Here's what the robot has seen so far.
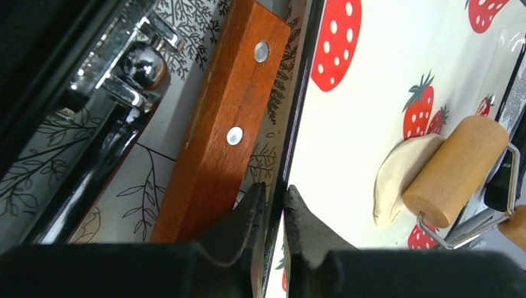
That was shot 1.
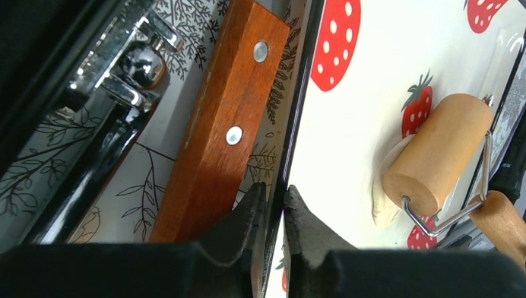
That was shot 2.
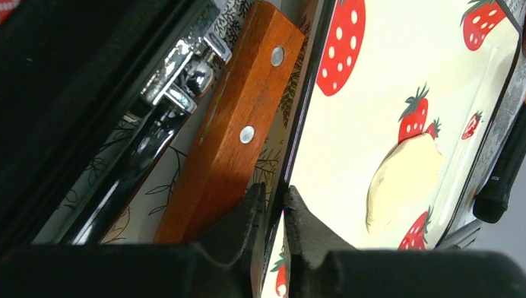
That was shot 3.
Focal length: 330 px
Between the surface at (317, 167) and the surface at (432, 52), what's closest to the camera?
The surface at (317, 167).
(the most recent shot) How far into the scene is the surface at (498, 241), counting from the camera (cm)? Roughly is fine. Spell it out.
Seventy-one centimetres.
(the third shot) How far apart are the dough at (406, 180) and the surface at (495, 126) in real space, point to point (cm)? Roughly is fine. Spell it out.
Twenty-nine centimetres.
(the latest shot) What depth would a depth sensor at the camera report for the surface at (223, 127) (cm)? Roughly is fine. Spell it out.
Eleven centimetres.
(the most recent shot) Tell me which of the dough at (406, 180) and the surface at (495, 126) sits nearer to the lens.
The dough at (406, 180).
